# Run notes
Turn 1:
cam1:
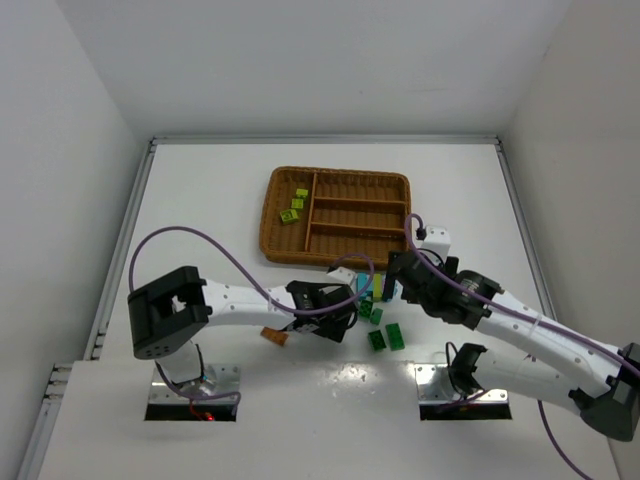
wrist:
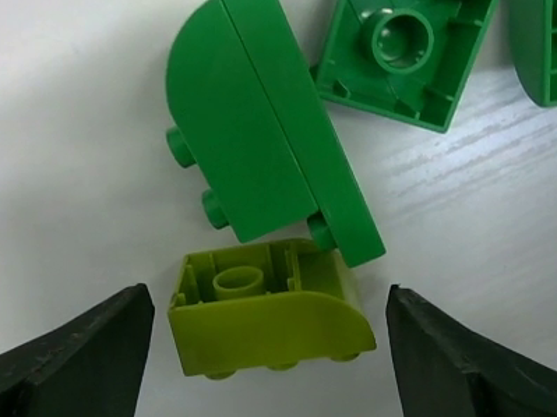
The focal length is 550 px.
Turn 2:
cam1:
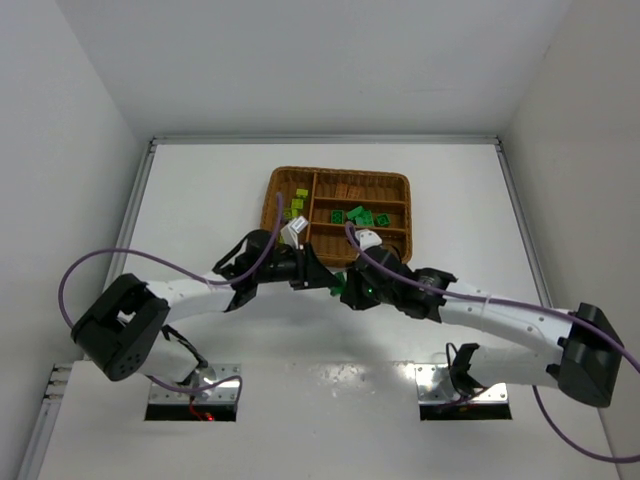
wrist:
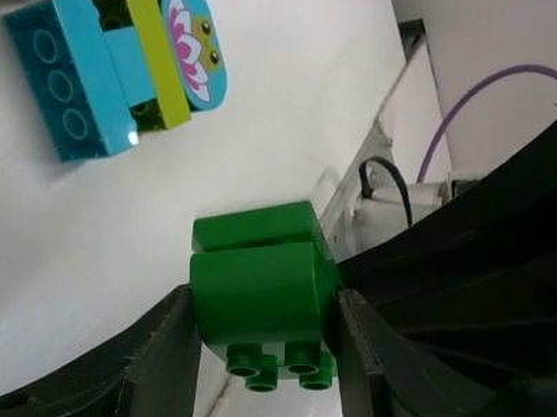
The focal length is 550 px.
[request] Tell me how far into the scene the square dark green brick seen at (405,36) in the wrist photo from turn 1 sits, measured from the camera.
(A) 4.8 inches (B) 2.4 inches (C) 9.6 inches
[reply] (A) 4.8 inches
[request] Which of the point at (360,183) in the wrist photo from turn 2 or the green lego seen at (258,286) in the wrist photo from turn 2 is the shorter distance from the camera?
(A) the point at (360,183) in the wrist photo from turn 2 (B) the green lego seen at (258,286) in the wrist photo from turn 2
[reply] (B) the green lego seen at (258,286) in the wrist photo from turn 2
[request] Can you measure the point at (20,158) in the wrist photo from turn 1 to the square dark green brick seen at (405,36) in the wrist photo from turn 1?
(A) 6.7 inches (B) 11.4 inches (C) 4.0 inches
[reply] (C) 4.0 inches
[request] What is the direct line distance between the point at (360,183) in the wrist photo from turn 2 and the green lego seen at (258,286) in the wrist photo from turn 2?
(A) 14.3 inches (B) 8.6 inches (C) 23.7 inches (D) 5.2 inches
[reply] (A) 14.3 inches
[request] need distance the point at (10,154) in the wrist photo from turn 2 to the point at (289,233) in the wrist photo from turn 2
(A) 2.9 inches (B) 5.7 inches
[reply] (B) 5.7 inches
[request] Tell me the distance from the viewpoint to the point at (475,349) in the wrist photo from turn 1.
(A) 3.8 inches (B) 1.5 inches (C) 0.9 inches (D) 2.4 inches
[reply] (A) 3.8 inches
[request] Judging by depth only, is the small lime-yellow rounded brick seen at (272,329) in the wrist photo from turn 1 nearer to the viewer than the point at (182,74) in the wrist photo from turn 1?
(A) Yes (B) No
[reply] (B) No
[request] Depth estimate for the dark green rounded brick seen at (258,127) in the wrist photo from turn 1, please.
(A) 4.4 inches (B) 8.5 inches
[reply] (A) 4.4 inches
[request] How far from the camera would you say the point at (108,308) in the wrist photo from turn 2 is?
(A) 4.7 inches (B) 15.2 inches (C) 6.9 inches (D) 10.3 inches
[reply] (D) 10.3 inches
